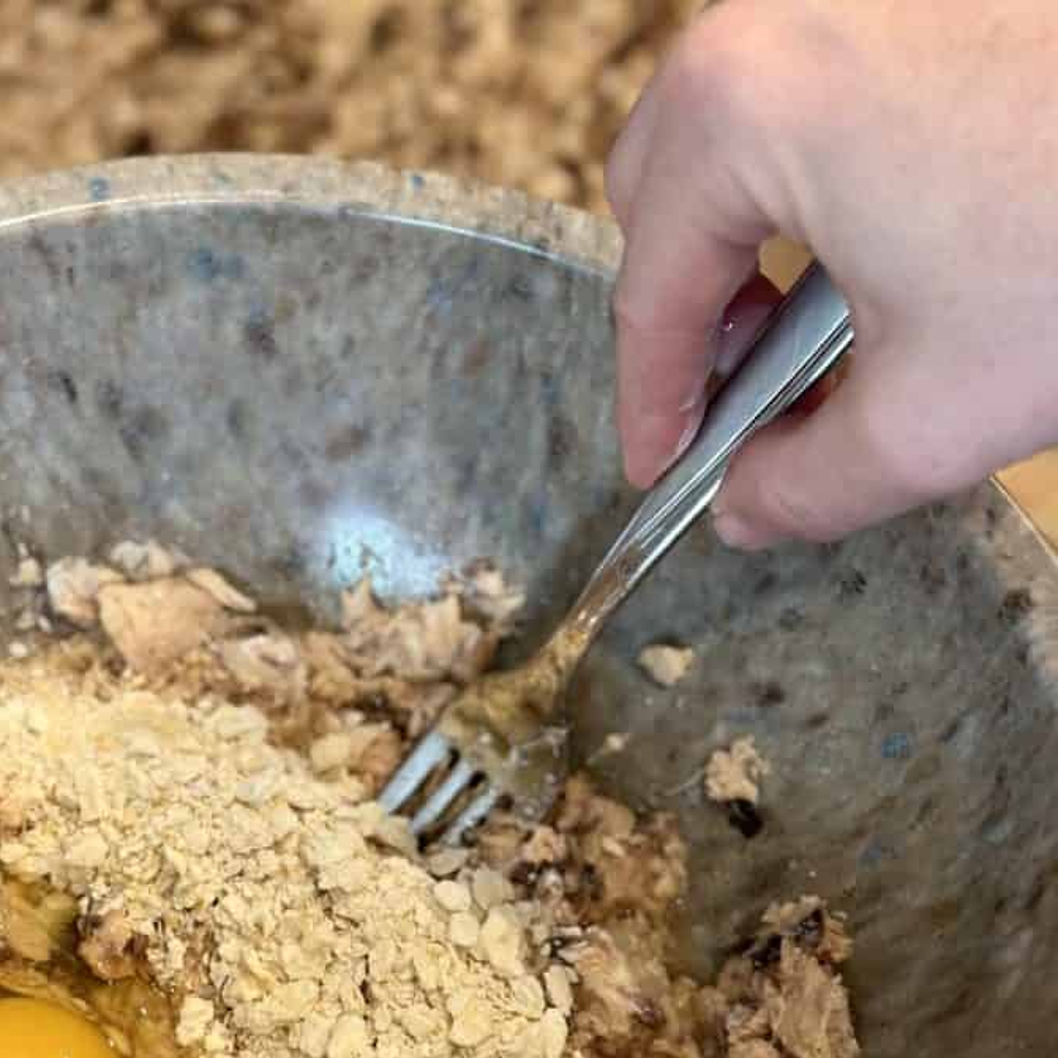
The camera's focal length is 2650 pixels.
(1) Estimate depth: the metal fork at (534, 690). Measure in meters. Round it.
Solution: 0.48 m
